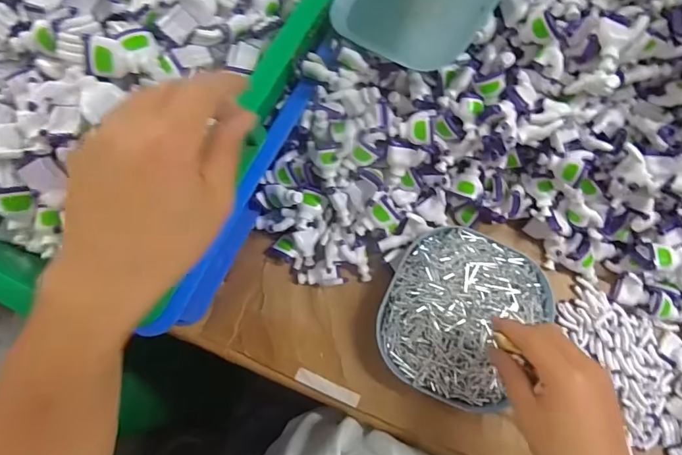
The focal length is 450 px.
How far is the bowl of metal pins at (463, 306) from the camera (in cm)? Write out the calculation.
Endpoints: (500, 244), (425, 394)
Real span ≈ 14.8 cm
Apparent span = √((500 − 425)² + (394 − 244)²) = 168 px
Distance = focal length × real span ÷ apparent span = 450 × 14.8 ÷ 168 = 39.6 cm
